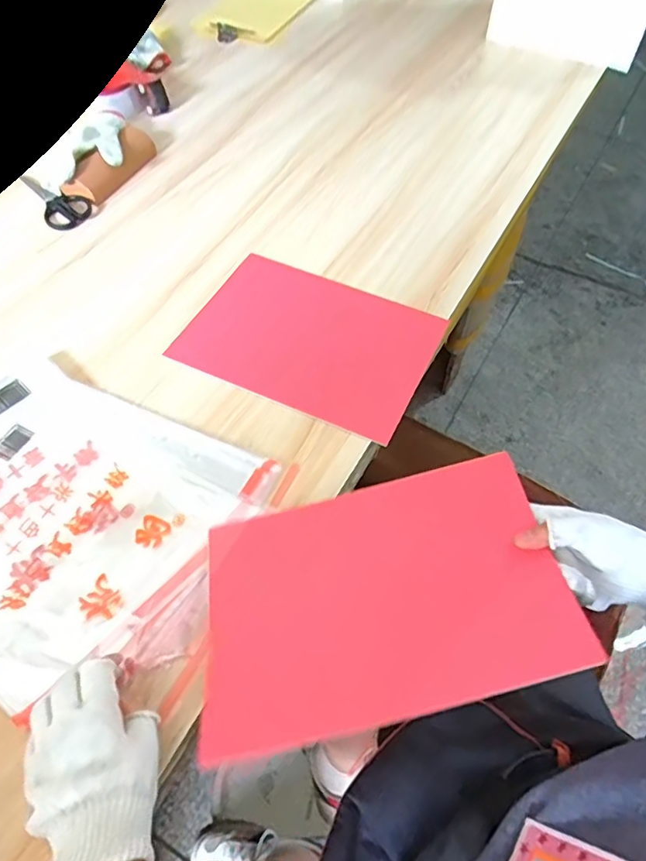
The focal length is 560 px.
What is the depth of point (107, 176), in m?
0.828
